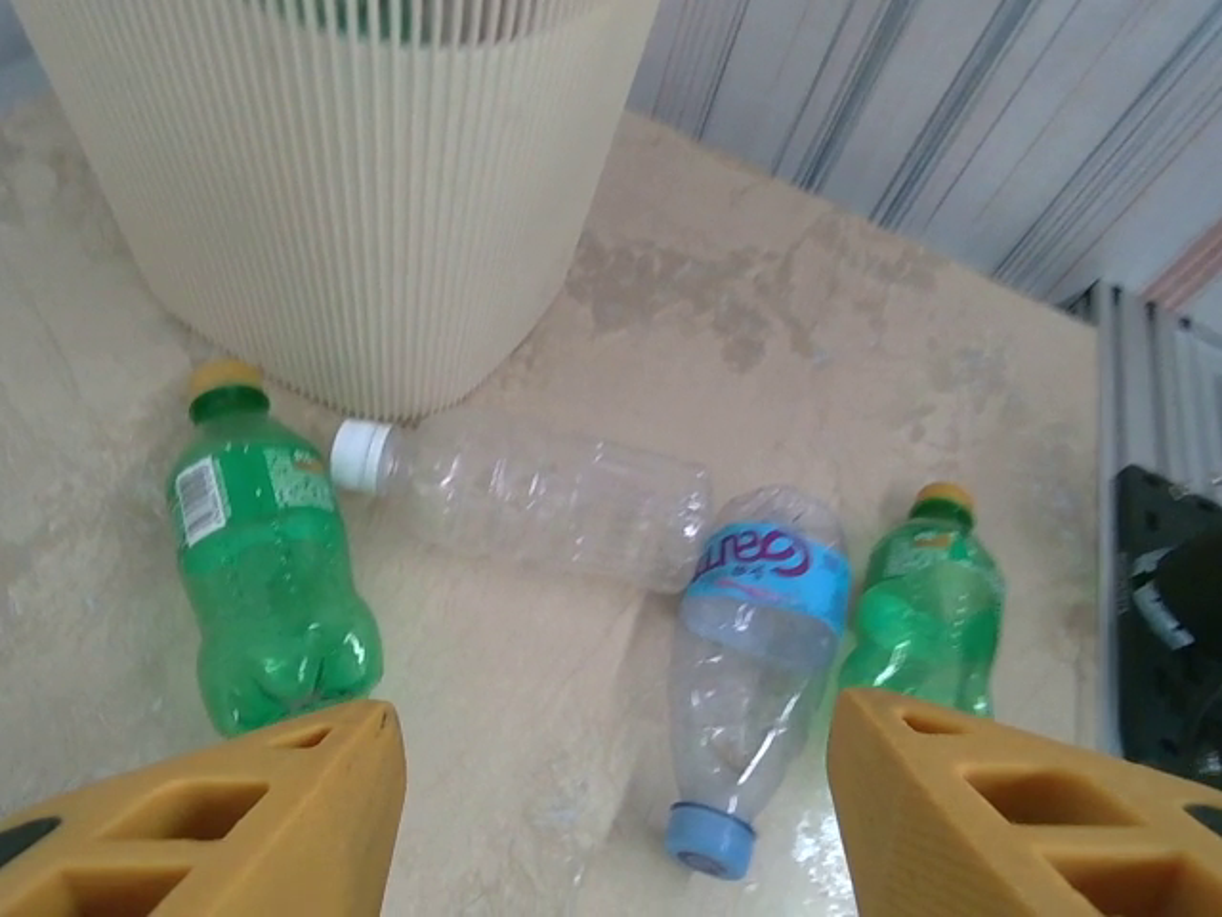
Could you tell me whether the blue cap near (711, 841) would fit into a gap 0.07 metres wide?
yes
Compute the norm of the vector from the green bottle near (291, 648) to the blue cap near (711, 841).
0.162 metres
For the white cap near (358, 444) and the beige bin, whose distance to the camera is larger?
the white cap
